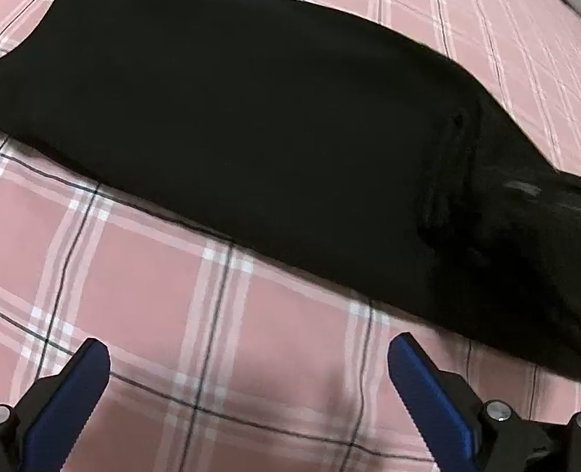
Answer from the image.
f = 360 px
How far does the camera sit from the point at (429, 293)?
204 mm
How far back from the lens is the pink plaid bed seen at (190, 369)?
161 mm
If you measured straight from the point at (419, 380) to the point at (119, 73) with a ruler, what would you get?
238 mm
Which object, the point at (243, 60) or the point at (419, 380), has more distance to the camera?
the point at (243, 60)
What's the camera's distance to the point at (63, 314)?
152 mm
